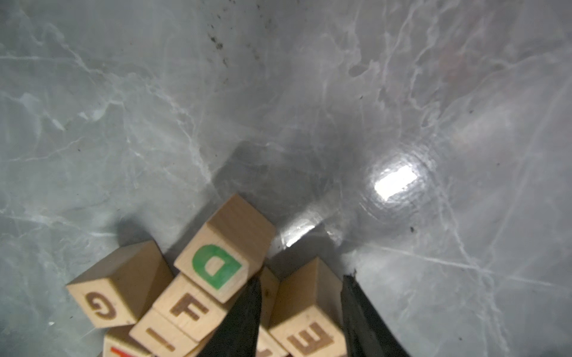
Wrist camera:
[request] The bright glare at (x=392, y=184) relative to the end effector axis, up/down, as seen from the wrist camera? Measure in millimetres.
[reply] Up: 41 mm.
[request] Quick one: lateral offset from the jaws to the bright glare at (x=392, y=184)? Measure in millimetres.
[reply] Right: 46 mm.
[request] The bright glare at (x=392, y=184) — how far ahead of the fingertips along the approach axis? Measure in millimetres.
[reply] 21 mm.
